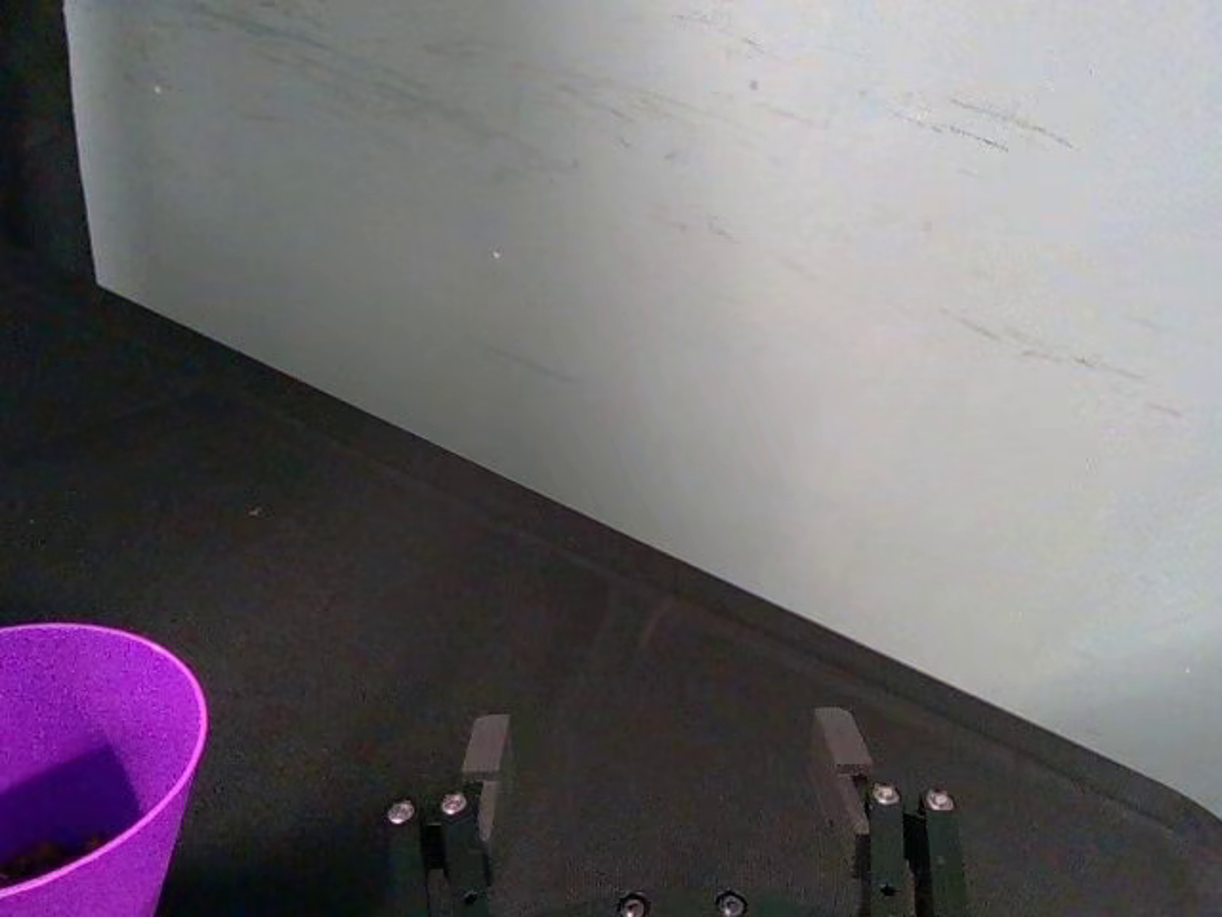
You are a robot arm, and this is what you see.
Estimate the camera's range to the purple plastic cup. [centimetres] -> 18.1
